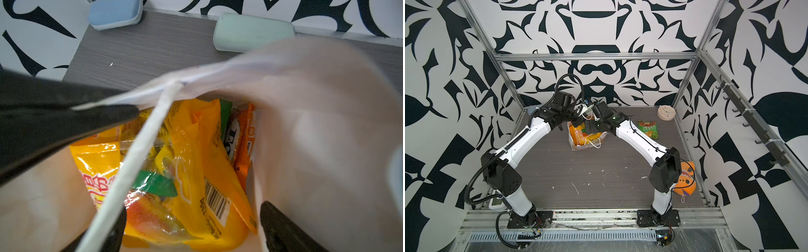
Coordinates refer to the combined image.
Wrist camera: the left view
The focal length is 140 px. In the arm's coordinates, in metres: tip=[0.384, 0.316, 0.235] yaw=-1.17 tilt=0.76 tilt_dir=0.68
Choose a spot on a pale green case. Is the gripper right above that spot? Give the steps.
Pale green case: pixel (253, 32)
Spot straight below the gripper: (217, 179)
Offset right in the image ≈ 0.096 m
Offset up in the image ≈ 0.292 m
Image right, in the arm's axes = (cos(yaw), sin(yaw)) = (cos(-1.17), sin(-1.17)) = (0.390, -0.921)
Image up, in the arm's axes = (-sin(yaw), cos(yaw)) = (0.921, 0.390)
Move = offset right · image right + offset up · image up = 0.096 · (0.390, -0.921) + 0.292 · (0.921, 0.390) = (0.306, 0.025) m
Goal = tip + move = (0.384, 0.316) + (0.306, 0.025) = (0.690, 0.341) m
Distance to move = √(0.306² + 0.025²) = 0.307 m
Lined up (within 0.02 m)? 0.307 ≥ 0.02, so no
